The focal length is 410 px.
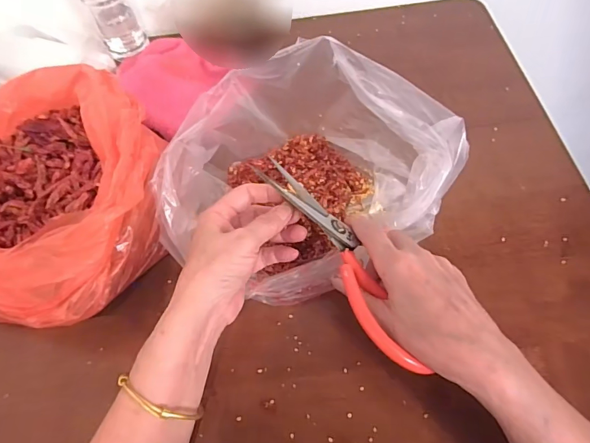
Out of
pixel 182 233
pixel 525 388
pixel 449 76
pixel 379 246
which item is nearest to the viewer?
pixel 525 388

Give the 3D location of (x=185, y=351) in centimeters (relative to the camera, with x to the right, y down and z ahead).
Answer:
(-7.6, 9.0, 28.4)

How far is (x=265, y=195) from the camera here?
1.163 feet

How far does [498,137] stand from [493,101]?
0.196 ft

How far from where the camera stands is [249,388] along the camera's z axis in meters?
0.354

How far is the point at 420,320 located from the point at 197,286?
0.154 m

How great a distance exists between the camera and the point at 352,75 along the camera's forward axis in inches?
14.46

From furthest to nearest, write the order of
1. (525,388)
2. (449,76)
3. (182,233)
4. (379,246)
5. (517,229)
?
(449,76)
(517,229)
(182,233)
(379,246)
(525,388)

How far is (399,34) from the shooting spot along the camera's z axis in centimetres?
57.7

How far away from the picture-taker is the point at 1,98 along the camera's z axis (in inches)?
16.06

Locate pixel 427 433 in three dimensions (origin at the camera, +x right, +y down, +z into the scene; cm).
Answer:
(10.6, 16.9, 32.9)

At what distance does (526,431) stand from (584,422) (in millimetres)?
49

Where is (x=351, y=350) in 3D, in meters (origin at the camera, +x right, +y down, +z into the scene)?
(0.050, 0.114, 0.363)

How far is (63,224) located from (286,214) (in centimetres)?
17.7

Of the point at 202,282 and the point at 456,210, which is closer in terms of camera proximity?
the point at 202,282

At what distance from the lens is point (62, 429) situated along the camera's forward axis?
1.159ft

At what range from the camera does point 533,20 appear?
3.748 feet

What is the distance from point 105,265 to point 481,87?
47.5cm

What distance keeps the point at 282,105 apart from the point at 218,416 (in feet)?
0.972

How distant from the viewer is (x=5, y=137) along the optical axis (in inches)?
17.47

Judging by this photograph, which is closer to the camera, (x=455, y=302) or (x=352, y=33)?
(x=455, y=302)

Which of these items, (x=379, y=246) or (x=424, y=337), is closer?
(x=424, y=337)

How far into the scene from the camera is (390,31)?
22.85 inches
